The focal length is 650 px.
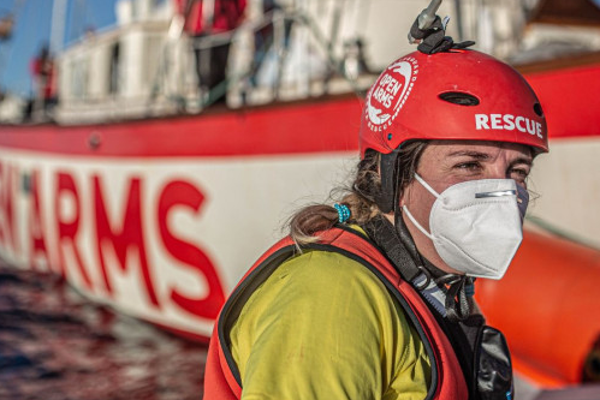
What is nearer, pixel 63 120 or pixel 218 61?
pixel 218 61

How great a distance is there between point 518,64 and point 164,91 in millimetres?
4125

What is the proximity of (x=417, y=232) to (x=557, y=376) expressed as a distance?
1879 millimetres

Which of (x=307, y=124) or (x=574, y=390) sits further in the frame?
(x=307, y=124)

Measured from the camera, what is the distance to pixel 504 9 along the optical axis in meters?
6.31

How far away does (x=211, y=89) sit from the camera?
547cm

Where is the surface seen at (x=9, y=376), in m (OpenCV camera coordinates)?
(-2.07, 1.25, 4.87)

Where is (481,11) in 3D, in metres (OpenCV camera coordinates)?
(1.10, -1.15, 3.84)

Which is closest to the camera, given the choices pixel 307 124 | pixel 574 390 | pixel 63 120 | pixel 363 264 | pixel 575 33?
pixel 363 264

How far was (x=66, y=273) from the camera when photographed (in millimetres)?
7186

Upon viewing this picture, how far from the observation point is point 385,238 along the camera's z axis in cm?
119

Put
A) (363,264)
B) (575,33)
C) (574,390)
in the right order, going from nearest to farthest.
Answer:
(363,264)
(574,390)
(575,33)

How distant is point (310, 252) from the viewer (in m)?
1.03

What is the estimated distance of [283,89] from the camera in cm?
523

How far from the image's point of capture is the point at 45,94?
10.7 metres

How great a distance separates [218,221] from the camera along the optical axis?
487 centimetres

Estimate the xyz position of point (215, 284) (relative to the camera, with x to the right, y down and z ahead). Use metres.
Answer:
(-0.63, 0.63, 4.99)

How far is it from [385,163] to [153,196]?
4.34 metres

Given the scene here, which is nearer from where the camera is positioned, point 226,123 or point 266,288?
point 266,288

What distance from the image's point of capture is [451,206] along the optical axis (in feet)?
3.83

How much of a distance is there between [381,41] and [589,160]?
123 inches

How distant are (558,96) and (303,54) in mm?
2181

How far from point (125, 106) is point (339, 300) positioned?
21.0ft
